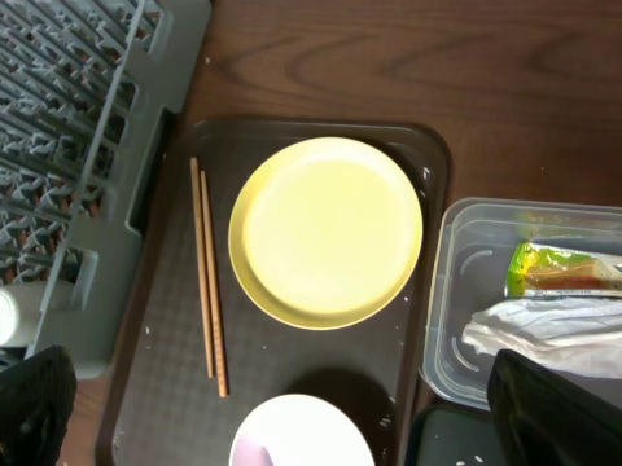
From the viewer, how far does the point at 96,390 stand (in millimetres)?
445

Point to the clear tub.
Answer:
(451, 311)

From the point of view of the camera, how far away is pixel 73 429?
0.441 m

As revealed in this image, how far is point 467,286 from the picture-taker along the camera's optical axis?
0.368 m

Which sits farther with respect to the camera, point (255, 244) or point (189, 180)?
point (189, 180)

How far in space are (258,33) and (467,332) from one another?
403 mm

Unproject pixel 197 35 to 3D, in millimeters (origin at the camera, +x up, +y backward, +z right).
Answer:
(247, -512, -142)

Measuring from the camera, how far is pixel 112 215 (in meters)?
0.426

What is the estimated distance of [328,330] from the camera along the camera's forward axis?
15.50 inches

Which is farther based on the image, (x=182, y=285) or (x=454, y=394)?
(x=182, y=285)

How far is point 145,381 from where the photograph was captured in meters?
0.429

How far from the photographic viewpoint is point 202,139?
1.584ft

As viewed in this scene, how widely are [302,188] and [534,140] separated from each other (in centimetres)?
21.4

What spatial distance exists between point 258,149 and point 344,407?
27.4 centimetres

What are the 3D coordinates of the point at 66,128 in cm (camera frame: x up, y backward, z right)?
(13.6, -51.9, -31.7)

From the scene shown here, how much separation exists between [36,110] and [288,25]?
1.184ft

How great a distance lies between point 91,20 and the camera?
0.561 m
